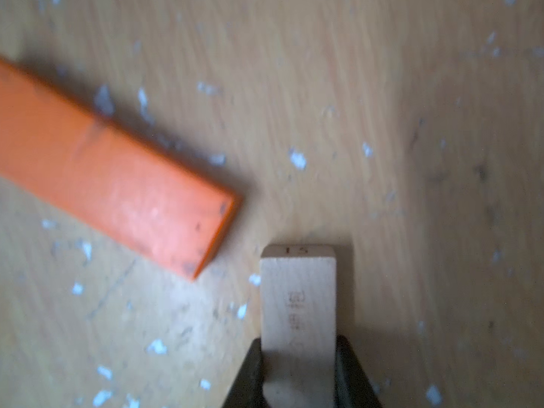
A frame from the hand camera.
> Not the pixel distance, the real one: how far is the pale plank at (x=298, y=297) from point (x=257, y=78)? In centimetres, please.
6.8 cm
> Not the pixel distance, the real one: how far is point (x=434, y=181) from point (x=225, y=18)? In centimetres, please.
8.8 cm
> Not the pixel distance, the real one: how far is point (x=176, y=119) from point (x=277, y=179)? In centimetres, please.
3.9 cm
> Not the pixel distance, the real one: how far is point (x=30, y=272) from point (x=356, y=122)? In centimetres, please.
12.7 cm
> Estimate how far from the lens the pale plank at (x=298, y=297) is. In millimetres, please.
77 mm
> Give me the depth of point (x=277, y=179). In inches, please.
3.5 in
